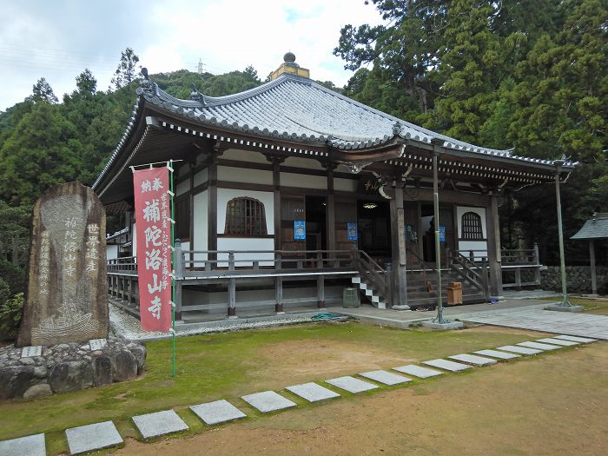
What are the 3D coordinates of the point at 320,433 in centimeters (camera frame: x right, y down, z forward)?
(14, 183, 356)

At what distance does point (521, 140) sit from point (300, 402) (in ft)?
58.9

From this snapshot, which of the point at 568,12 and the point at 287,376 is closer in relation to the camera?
the point at 287,376

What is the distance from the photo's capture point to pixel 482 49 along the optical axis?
2362cm

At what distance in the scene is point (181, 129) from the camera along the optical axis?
915cm

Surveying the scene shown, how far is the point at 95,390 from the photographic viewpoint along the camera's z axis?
5031mm

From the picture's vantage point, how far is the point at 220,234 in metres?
10.9

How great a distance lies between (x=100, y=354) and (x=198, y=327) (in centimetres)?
412

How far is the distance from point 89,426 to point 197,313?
7.28 metres

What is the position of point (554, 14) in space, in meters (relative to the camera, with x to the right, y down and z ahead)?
(15.38, -13.12, 24.56)

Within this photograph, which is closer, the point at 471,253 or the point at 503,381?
the point at 503,381

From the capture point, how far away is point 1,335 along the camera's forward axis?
805 centimetres

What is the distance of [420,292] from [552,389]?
724cm

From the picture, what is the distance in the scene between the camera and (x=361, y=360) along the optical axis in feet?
20.4

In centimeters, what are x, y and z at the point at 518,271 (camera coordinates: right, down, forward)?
(859, 174, 1599)

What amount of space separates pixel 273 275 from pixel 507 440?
762cm

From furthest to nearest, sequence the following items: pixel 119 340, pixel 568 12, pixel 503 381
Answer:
pixel 568 12 > pixel 119 340 > pixel 503 381

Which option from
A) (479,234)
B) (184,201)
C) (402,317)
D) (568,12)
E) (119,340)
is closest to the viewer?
(119,340)

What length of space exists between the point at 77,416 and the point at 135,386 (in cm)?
105

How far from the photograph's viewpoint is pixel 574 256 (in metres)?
18.5

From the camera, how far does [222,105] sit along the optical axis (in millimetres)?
13164

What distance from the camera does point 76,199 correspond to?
19.4 ft

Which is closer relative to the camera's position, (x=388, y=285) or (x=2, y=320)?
(x=2, y=320)
